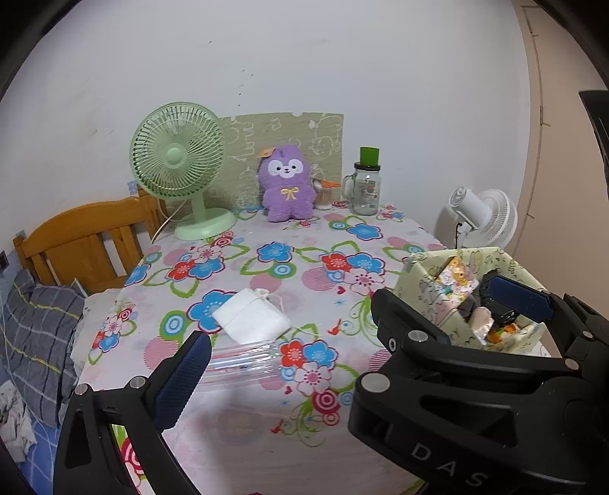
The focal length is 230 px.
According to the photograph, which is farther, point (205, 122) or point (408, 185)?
point (408, 185)

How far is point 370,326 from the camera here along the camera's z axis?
298 millimetres

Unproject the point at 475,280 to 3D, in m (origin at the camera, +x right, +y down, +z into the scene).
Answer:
(0.211, 0.018, 0.239)

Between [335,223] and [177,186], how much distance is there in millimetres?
382

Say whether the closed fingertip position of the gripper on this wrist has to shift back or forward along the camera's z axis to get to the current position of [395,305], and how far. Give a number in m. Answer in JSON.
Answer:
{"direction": "back", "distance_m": 0.035}

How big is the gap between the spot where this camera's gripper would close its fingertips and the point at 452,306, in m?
0.145

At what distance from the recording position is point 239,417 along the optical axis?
0.195 m

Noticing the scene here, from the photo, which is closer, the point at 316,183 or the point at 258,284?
the point at 258,284

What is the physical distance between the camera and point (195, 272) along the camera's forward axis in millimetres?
406

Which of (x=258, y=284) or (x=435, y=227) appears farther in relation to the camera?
(x=435, y=227)

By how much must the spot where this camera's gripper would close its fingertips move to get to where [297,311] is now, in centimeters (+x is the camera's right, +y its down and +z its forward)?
(-1.4, 2.9, 19.6)

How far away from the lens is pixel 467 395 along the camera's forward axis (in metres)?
0.043

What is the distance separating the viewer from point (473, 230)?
0.707 meters

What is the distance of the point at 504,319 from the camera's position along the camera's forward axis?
210 mm

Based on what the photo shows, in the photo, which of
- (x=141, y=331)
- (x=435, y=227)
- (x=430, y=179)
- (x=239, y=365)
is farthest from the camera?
(x=435, y=227)

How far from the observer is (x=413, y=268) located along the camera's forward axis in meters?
0.245

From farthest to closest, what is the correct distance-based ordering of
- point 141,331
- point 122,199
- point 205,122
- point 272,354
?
point 122,199, point 205,122, point 141,331, point 272,354

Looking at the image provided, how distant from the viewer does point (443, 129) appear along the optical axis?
25.50 inches

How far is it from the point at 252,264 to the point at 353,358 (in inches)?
9.98

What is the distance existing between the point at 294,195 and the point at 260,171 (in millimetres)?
124

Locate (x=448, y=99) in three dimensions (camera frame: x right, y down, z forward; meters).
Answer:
(0.522, -0.616, 0.578)

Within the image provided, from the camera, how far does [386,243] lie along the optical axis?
1.607ft

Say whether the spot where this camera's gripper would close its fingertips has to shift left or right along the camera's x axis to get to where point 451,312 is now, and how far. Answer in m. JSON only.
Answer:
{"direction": "right", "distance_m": 0.132}

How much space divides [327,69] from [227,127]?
0.338 meters

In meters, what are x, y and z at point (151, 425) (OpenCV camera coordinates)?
(-0.045, 0.046, 0.045)

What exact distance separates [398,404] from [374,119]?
30.38 inches

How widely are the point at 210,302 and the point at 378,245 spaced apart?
350mm
